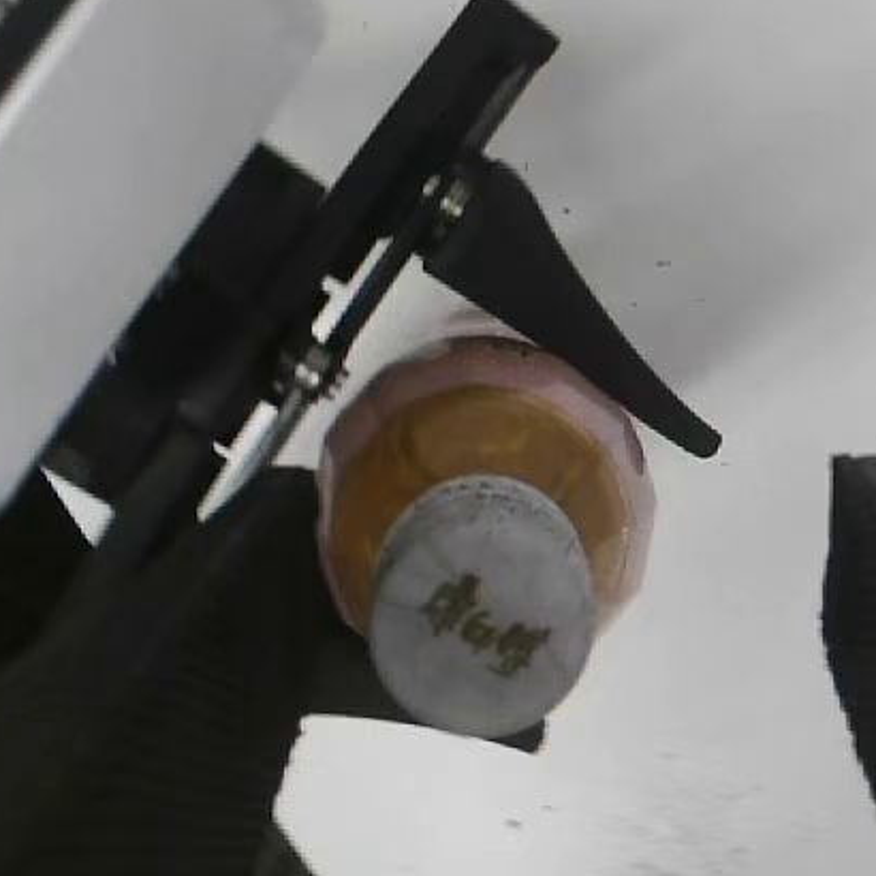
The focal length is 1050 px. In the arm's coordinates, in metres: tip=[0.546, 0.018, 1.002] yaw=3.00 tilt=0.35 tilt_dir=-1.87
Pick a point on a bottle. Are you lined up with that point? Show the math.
Bottle: at (488, 496)
Spot straight below the gripper: (566, 488)
Offset right in the image: about -0.011 m
Offset up in the image: about 0.000 m
Image right, in the arm's axes = (cos(yaw), sin(yaw)) = (cos(3.00), sin(3.00)) = (-0.990, 0.141)
Image up, in the arm's axes = (-sin(yaw), cos(yaw)) = (-0.141, -0.990)
Move = offset right * image right + offset up * image up = -0.011 * (-0.990, 0.141) + 0.000 * (-0.141, -0.990) = (0.011, -0.002) m
Goal = tip + move = (0.546, 0.018) + (0.011, -0.002) = (0.557, 0.016) m
Length of the move = sqrt(0.011^2 + (-0.002)^2) = 0.011 m
Lined up (within 0.02 m)? 0.011 < 0.02, so yes
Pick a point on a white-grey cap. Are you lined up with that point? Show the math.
White-grey cap: at (483, 603)
Spot straight below the gripper: (566, 488)
Offset right in the image: about -0.011 m
Offset up in the image: about -0.012 m
Image right, in the arm's axes = (cos(yaw), sin(yaw)) = (cos(3.00), sin(3.00)) = (-0.990, 0.141)
Image up, in the arm's axes = (-sin(yaw), cos(yaw)) = (-0.141, -0.990)
Move = offset right * image right + offset up * image up = -0.011 * (-0.990, 0.141) + (-0.012) * (-0.141, -0.990) = (0.013, 0.010) m
Goal = tip + move = (0.546, 0.018) + (0.013, 0.010) = (0.559, 0.028) m
Length of the move = sqrt(0.013^2 + 0.010^2) = 0.016 m
Lined up (within 0.02 m)? 0.016 < 0.02, so yes
